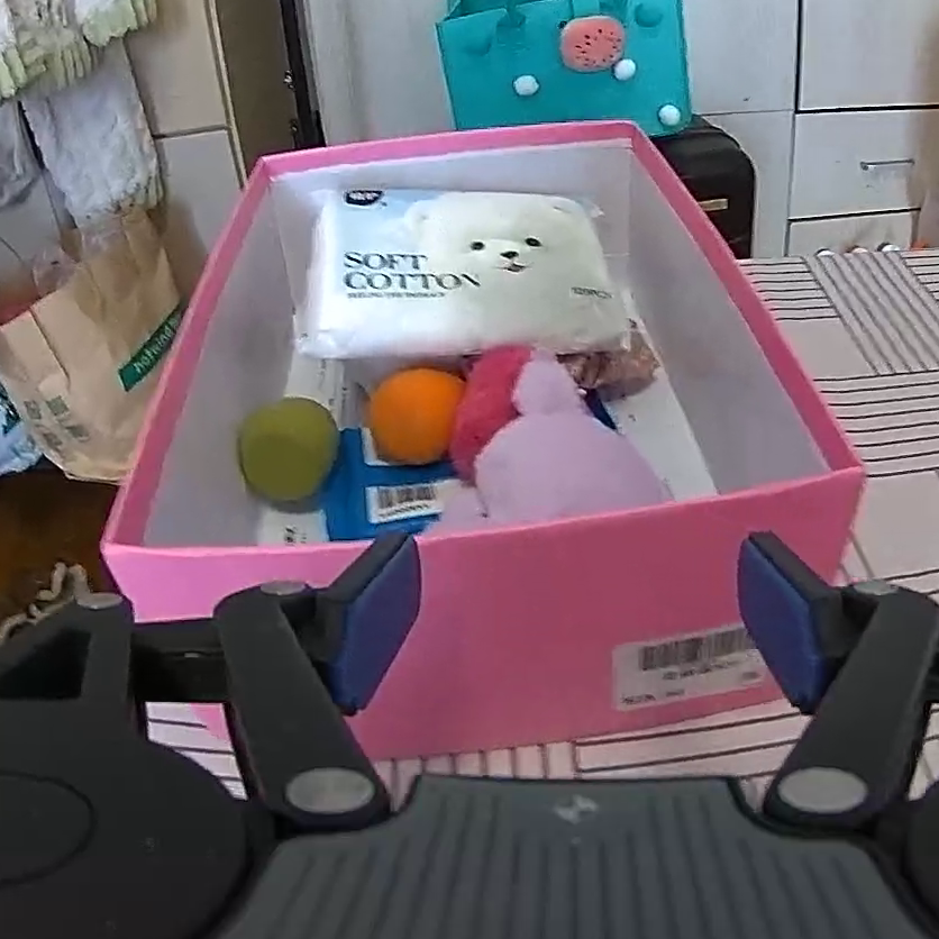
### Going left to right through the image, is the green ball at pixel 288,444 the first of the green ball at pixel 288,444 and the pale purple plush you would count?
yes

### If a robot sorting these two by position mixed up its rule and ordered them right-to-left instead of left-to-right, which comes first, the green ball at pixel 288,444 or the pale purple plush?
the pale purple plush

